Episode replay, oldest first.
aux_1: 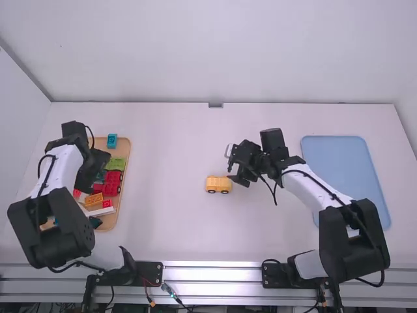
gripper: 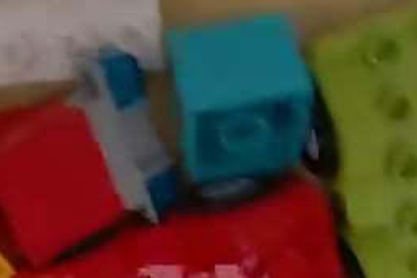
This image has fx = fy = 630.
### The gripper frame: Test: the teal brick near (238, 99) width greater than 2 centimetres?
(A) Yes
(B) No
A

